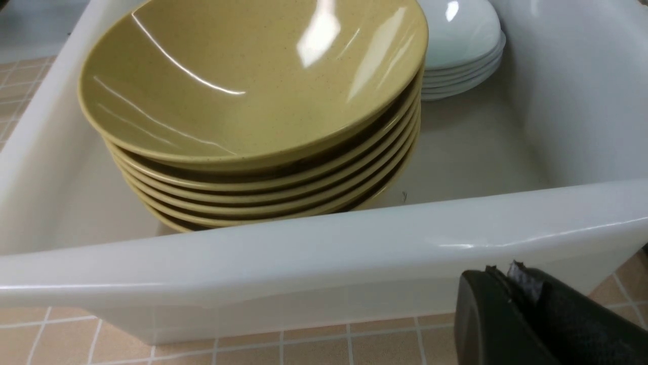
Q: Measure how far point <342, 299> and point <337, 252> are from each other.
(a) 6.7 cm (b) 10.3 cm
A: b
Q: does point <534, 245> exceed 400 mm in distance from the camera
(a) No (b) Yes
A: a
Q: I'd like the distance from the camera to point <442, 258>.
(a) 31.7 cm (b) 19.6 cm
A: b
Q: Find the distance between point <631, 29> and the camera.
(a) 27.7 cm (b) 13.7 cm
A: a
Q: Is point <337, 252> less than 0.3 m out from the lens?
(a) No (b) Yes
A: b
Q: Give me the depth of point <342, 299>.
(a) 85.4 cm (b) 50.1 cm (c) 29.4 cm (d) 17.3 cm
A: c
